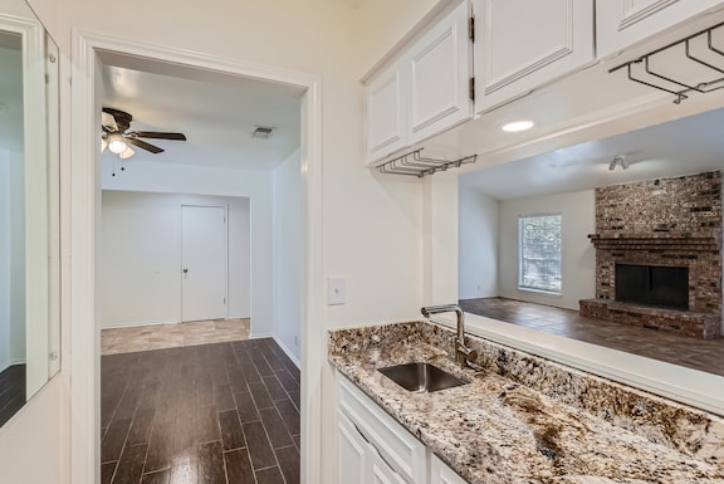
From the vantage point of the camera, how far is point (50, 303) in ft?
3.88

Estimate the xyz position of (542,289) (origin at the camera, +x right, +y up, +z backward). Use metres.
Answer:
(4.08, -1.08, -7.90)

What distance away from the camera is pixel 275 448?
2.43m

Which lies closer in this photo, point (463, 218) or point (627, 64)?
point (627, 64)

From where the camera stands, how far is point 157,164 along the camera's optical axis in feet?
15.8

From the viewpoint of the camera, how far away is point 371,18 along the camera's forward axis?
1650 millimetres

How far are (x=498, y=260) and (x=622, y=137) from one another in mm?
4993

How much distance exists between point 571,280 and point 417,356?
6946 mm

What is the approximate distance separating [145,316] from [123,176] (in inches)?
96.8

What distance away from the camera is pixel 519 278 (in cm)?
843

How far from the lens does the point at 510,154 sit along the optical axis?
144 cm

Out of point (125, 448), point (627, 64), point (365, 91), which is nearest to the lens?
point (627, 64)

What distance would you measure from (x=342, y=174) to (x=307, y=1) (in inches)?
33.5

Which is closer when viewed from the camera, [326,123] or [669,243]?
[326,123]

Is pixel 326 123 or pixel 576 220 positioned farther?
pixel 576 220

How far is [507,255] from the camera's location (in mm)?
8750

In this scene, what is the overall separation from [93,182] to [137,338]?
15.5 ft

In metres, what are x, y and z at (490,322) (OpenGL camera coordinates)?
(0.61, -0.38, -1.66)

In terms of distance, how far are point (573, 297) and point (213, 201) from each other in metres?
7.39

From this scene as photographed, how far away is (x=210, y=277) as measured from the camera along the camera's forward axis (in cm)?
620

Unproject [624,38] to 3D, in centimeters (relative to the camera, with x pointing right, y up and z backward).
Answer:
(53, 41, -71)

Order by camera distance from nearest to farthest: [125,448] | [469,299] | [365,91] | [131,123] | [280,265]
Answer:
[365,91] < [125,448] < [131,123] < [280,265] < [469,299]

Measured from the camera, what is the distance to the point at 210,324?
5.96m
